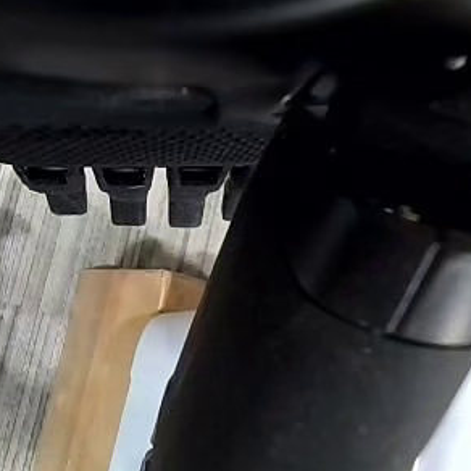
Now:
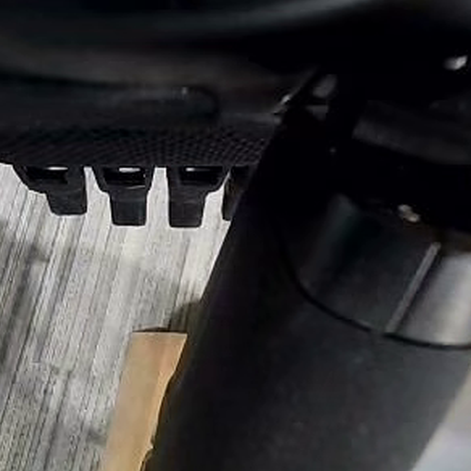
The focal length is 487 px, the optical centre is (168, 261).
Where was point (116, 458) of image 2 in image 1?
[66, 390]
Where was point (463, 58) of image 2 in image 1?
on the gripper
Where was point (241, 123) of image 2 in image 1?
on the gripper
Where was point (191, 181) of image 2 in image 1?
on the gripper
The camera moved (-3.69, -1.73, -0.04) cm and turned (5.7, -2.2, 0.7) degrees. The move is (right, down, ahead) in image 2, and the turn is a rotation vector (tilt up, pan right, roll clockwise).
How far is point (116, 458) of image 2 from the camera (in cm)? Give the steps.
Same point in image 1: (66, 390)
Lens distortion: small
Without the rotation = (66, 390) rotated by (-5.7, 2.2, -0.7) degrees = (84, 443)
Parallax in x = 84 - 116 = -32 px
Pixels from centre = 84 - 168 = -84 px
Depth = (focal length * move right - pixels from centre * move ahead) / parallax = (487 * (-3.69) - (-84) * (-0.04)) / (-32) = (-1797.03 - 3.36) / (-32) = -1800.39 / (-32) = 56.3 cm
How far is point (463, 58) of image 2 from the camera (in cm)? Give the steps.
Same point in image 1: it moves with the camera, so can't triangulate
Estimated depth ≈ 5.4 cm
